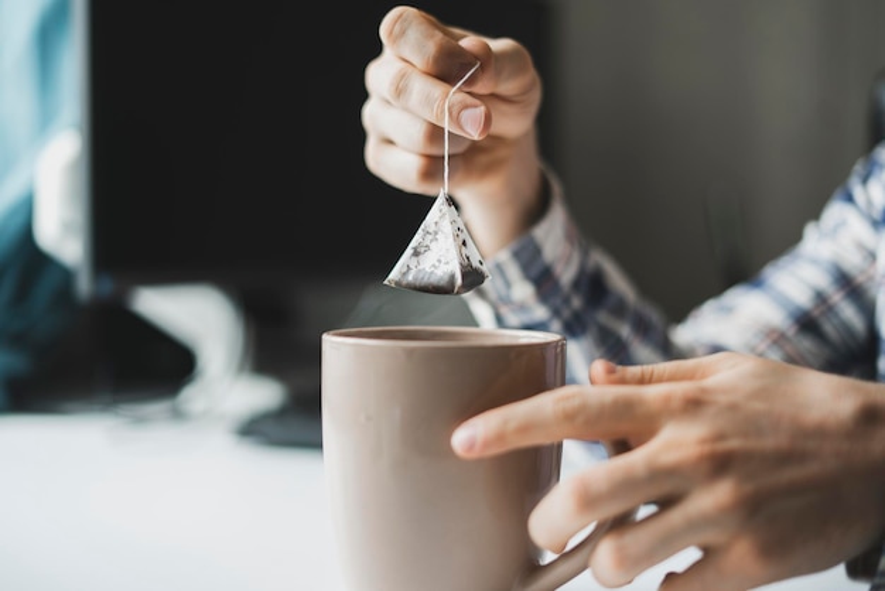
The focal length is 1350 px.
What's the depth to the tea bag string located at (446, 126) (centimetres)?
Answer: 50.9 centimetres.
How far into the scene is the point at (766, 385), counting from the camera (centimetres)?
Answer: The camera is 46.2 centimetres from the point at (766, 385).
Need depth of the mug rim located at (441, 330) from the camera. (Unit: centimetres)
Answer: I'd say 48.9 centimetres.
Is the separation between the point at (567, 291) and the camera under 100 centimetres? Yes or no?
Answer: Yes.
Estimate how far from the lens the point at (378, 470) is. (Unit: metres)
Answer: Depth: 0.440 metres.
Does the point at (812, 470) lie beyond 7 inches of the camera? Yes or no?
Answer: Yes.
